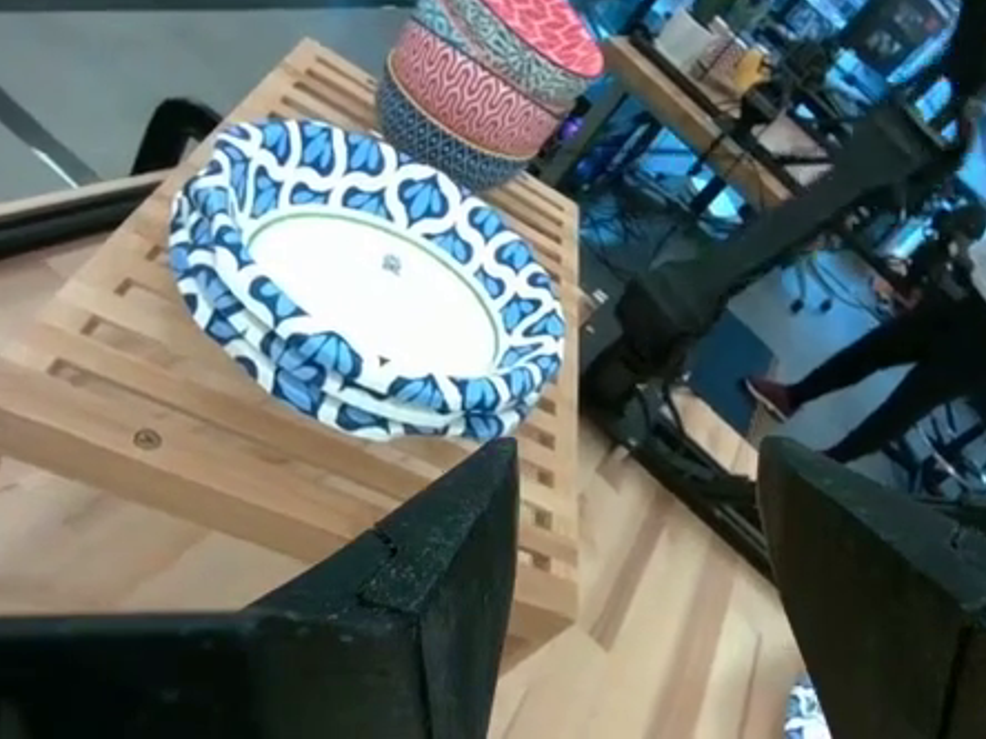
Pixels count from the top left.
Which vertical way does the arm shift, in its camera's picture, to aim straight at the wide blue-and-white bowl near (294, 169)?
up
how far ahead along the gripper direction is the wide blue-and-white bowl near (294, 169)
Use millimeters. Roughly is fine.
271 mm
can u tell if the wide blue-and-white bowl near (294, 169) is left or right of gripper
left
